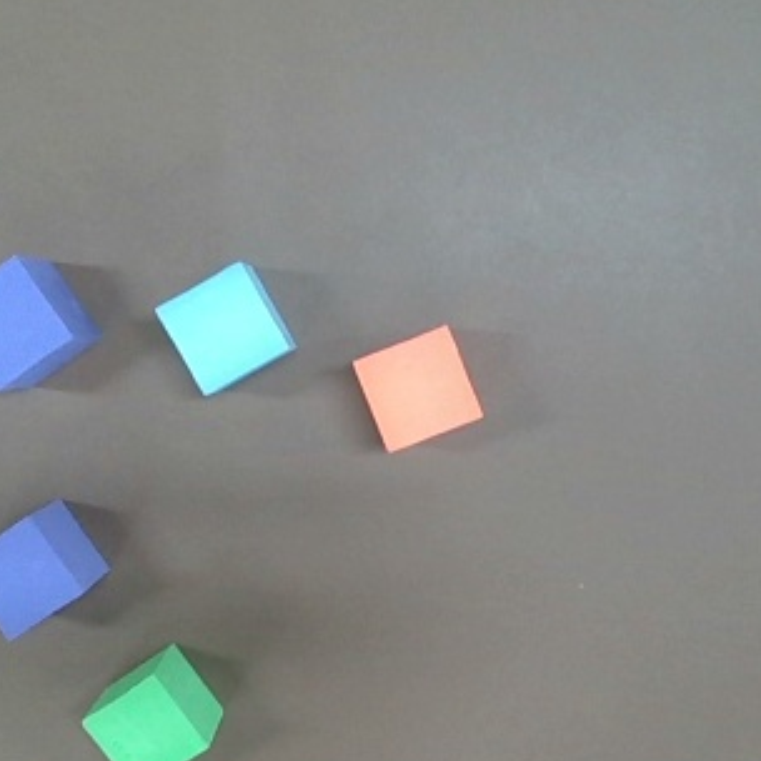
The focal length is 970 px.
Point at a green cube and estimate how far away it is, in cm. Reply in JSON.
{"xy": [153, 719], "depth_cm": 62.2}
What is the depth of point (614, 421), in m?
0.646
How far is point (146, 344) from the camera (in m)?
0.644
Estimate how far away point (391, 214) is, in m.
0.627
